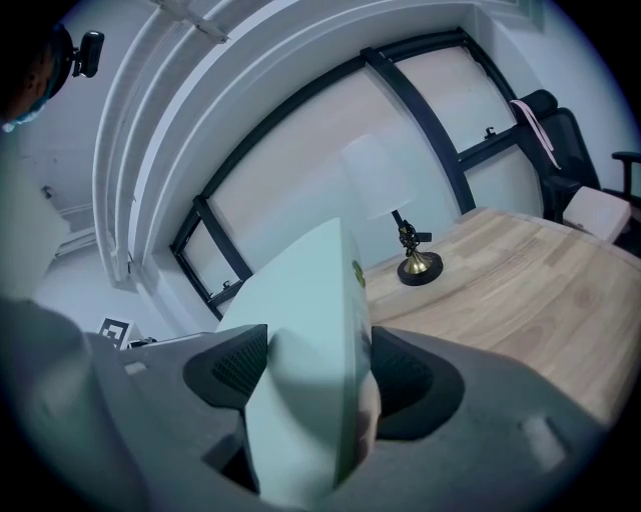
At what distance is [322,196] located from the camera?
0.868 m

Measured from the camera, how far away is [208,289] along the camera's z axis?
1.543m

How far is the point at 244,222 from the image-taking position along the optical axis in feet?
3.494

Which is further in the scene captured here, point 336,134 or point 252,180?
point 252,180

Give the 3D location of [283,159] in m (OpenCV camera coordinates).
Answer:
(-0.222, -0.592, 0.840)

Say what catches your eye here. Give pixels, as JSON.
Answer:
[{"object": "box", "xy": [315, 330]}]

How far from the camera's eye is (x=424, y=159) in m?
0.659

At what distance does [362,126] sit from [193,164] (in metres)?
1.028

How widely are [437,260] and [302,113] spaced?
1024mm

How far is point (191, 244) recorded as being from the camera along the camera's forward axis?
1.313m

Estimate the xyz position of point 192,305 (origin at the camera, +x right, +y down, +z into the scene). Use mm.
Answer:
(-1469, 593, 1405)

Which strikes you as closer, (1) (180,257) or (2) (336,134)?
(2) (336,134)

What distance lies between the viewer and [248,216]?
3.406 feet

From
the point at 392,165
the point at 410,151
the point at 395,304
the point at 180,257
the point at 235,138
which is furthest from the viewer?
the point at 180,257

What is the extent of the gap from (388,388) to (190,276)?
2097 millimetres

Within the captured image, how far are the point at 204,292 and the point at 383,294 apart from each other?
6.356 feet

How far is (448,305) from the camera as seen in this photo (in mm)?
232

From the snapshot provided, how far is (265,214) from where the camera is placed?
0.998 m
